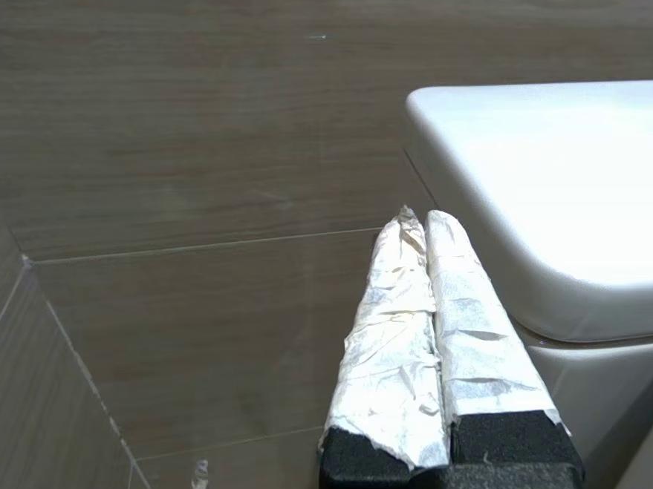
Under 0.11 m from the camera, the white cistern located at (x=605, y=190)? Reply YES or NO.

NO

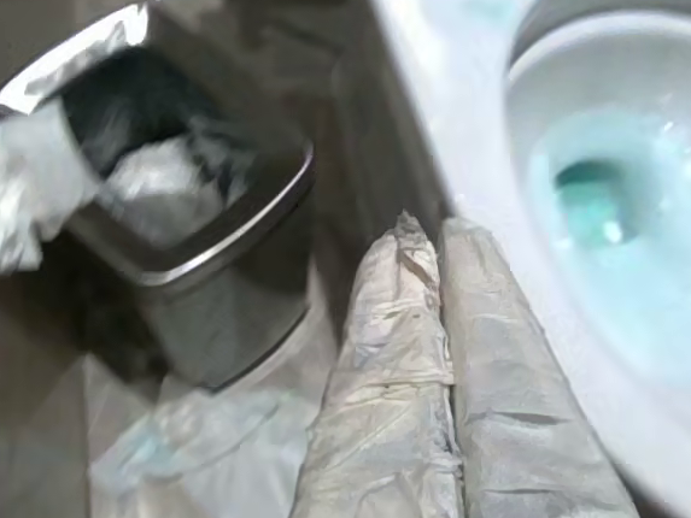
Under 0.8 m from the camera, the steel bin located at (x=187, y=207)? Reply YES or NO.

YES

